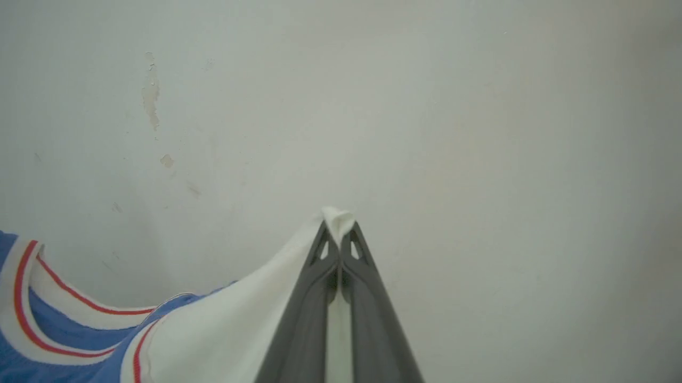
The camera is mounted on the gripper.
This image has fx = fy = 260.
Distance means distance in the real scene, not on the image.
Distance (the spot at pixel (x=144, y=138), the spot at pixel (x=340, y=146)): 9.3 in
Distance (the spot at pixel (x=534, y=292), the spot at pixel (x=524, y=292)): 0.6 in
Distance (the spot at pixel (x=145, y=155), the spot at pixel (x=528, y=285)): 21.2 in
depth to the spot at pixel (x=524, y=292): 14.4 in
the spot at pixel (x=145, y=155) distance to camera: 12.5 in
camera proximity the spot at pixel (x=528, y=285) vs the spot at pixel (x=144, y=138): The spot at pixel (x=144, y=138)
